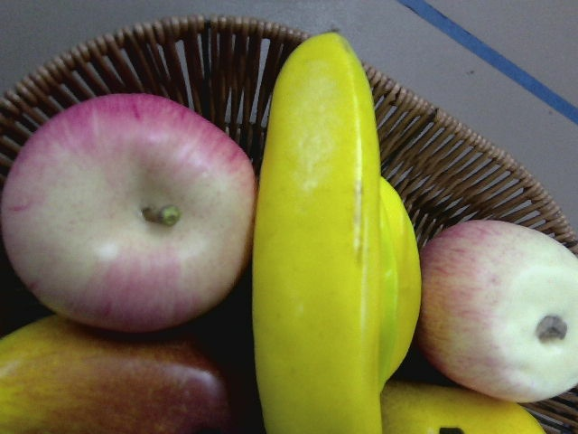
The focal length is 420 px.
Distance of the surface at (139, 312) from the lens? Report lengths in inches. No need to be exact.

5 inches

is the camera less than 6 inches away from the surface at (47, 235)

yes

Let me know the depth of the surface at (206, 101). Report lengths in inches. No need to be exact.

7 inches

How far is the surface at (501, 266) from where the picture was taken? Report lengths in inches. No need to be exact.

7 inches

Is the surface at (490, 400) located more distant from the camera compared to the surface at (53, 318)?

yes

